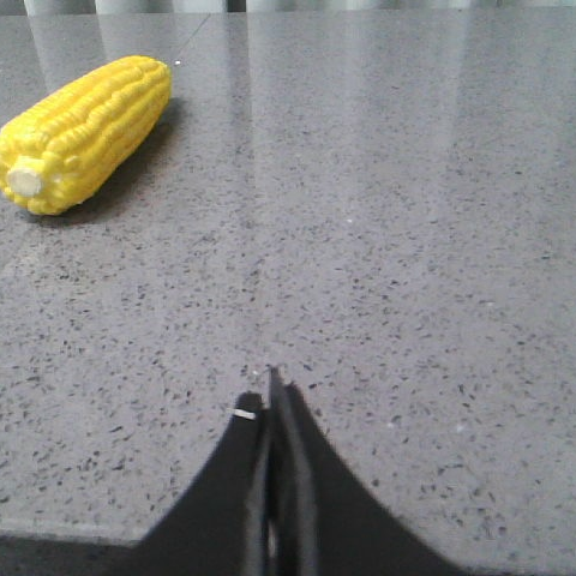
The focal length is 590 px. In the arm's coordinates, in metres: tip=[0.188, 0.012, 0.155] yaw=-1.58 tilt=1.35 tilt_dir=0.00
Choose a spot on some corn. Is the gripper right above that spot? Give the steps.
Corn: at (55, 153)
Where the gripper would land: (288, 569)
Gap right in the picture ~ -0.095 m
Gap up in the picture ~ 0.167 m
Picture right, in the arm's axes = (cos(yaw), sin(yaw)) = (cos(-1.58), sin(-1.58)) = (-0.009, -1.000)
Picture up, in the arm's axes = (-sin(yaw), cos(yaw)) = (1.000, -0.009)
Move = gap right * picture right + gap up * picture up = -0.095 * (-0.009, -1.000) + 0.167 * (1.000, -0.009) = (0.168, 0.093) m
Goal = tip + move = (0.188, 0.012) + (0.168, 0.093) = (0.356, 0.105) m
Distance to move = sqrt(0.168**2 + 0.093**2) = 0.192 m
Lined up (within 0.02 m)? 0.192 >= 0.02, so no
